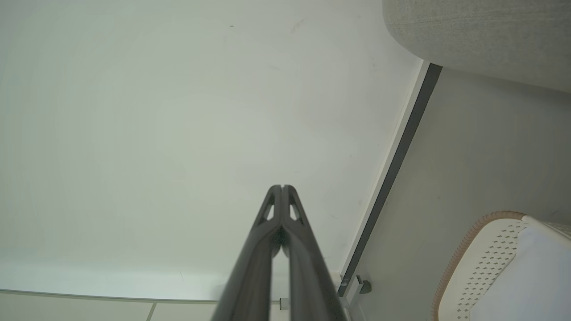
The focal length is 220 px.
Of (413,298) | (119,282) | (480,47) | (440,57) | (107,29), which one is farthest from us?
(119,282)

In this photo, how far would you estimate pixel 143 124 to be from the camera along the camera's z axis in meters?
0.64

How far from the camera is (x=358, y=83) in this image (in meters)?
0.63

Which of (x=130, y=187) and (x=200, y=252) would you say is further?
(x=200, y=252)

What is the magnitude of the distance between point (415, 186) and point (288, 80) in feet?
1.72

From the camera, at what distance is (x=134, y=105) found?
2.007ft

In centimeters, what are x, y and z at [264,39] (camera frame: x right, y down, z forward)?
(-5.3, -35.2, 55.3)

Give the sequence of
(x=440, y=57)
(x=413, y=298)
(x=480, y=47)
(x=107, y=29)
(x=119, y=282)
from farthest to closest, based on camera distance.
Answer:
(x=119, y=282) > (x=413, y=298) > (x=107, y=29) > (x=440, y=57) > (x=480, y=47)

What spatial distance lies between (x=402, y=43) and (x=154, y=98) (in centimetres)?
61.5

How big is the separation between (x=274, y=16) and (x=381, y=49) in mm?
296

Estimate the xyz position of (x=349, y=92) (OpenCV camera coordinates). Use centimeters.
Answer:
(18.8, -25.2, 64.0)

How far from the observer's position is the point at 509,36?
0.554 feet

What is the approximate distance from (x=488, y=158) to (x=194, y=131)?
76.7 cm

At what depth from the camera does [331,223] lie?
0.92 metres

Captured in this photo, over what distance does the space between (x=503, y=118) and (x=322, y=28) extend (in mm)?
462

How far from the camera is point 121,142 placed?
2.178 feet

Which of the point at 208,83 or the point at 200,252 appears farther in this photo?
the point at 200,252

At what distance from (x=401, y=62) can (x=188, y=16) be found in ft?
1.87

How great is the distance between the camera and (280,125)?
0.68 metres

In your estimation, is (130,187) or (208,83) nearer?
(208,83)

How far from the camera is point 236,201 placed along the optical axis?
0.82 m

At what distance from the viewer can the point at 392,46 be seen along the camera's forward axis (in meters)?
0.58

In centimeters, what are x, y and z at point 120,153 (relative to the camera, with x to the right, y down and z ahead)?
(-52.0, -7.6, 68.2)
